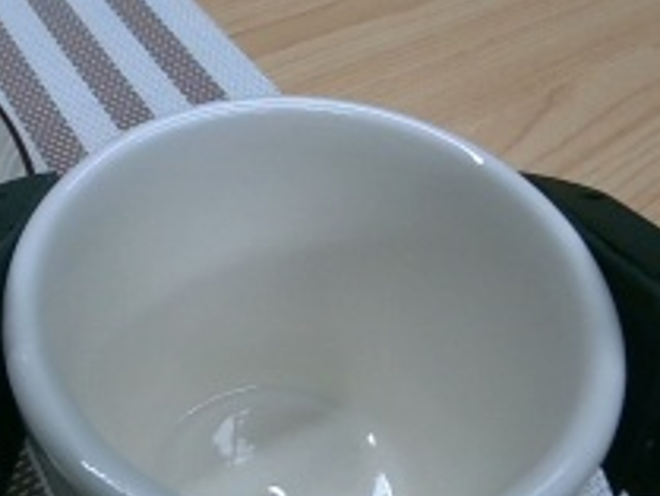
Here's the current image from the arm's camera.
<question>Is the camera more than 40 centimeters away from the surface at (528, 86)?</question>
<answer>No.</answer>
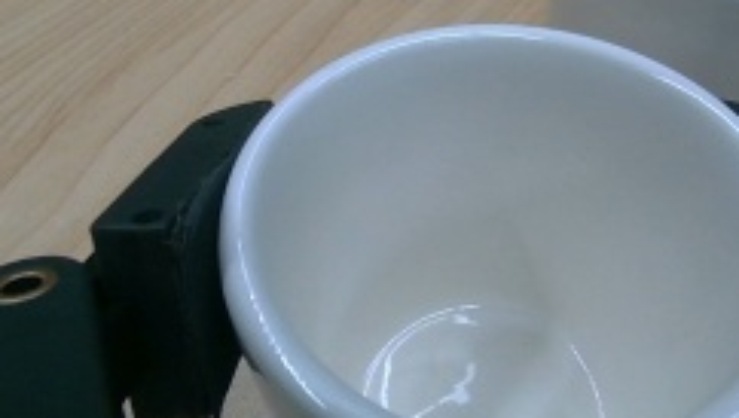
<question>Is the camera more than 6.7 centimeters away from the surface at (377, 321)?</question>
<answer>Yes.</answer>
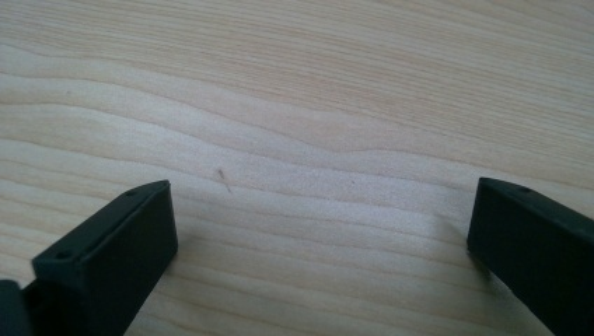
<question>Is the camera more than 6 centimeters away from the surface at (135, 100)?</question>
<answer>Yes.</answer>
